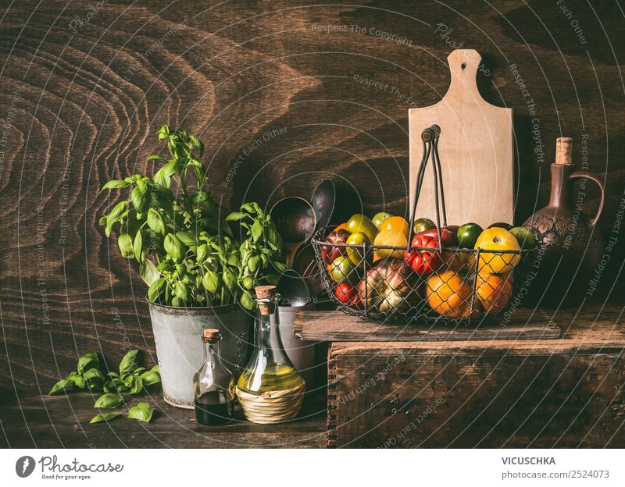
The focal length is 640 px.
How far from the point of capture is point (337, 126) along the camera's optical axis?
110 centimetres

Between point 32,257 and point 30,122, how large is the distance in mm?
239

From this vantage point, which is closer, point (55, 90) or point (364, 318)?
point (364, 318)

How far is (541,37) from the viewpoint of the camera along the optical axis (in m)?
1.07

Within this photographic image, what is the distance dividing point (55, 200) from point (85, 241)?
0.29 ft

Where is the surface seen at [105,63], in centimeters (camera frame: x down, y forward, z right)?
(-31, 110, -36)

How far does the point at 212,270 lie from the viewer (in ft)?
3.25

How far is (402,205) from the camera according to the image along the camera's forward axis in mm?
1116

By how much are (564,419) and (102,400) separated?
692 mm

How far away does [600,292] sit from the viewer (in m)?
1.08

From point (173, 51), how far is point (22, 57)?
27cm

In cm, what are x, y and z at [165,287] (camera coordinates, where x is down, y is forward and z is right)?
(7, 101, -23)

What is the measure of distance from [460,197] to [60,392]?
2.55ft

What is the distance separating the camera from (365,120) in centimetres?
110

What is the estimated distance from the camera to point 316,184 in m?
1.11

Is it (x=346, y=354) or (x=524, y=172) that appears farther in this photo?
(x=524, y=172)

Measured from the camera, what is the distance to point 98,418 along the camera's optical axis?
968 millimetres

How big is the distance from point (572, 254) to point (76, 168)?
84 cm

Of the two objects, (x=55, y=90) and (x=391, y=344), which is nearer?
(x=391, y=344)

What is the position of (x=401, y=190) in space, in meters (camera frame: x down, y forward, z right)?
(-0.09, 1.11, 0.16)

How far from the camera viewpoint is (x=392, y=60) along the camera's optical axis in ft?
3.55
